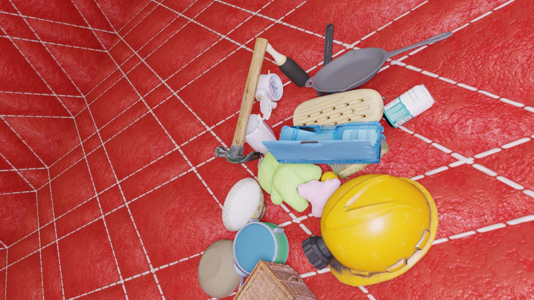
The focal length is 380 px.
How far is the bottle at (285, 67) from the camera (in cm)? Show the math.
Edges: (266, 46), (305, 82)
Real size parallel to the image plane ≈ 14.7 cm
Size in pixels = √((305 − 266)² + (82 − 46)²) = 53 px
Distance from the camera = focal length × real size ÷ size in pixels = 380 × 14.7 ÷ 53 = 105.4 cm
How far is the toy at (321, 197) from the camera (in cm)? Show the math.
Edges: (297, 187), (339, 187)
Real size parallel to the image plane ≈ 9.3 cm
Size in pixels = 339 − 297 = 42 px
Distance from the camera = focal length × real size ÷ size in pixels = 380 × 9.3 ÷ 42 = 84.1 cm
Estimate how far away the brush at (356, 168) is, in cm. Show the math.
Edges: (334, 173), (388, 145)
Real size parallel to the image plane ≈ 13.6 cm
Size in pixels = √((388 − 334)² + (173 − 145)²) = 61 px
Distance from the camera = focal length × real size ÷ size in pixels = 380 × 13.6 ÷ 61 = 84.7 cm
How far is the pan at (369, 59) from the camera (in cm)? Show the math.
Edges: (305, 85), (452, 33)
Real size parallel to the image plane ≈ 37.7 cm
Size in pixels = √((452 − 305)² + (85 − 33)²) = 156 px
Distance from the camera = focal length × real size ÷ size in pixels = 380 × 37.7 ÷ 156 = 91.8 cm
